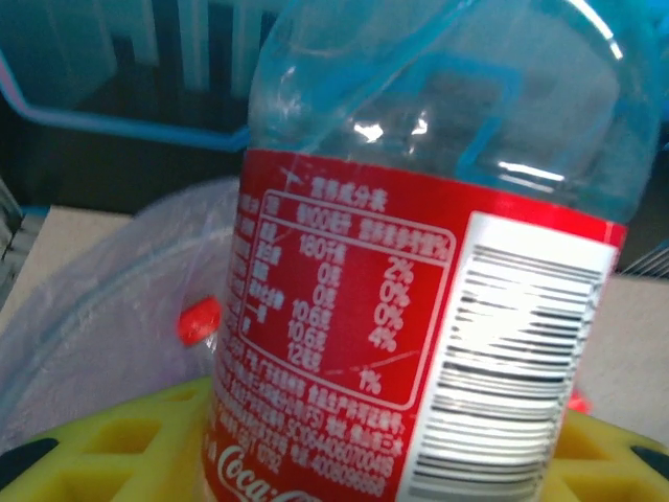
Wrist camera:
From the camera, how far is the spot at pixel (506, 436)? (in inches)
1.9 inches
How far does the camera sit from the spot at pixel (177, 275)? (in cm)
22.1 centimeters
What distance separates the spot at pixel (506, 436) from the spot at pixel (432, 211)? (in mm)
29 millimeters
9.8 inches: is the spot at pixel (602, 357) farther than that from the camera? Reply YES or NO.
YES
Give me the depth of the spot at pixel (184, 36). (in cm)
34.4 centimeters
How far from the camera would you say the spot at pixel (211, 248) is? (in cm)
22.4 centimeters
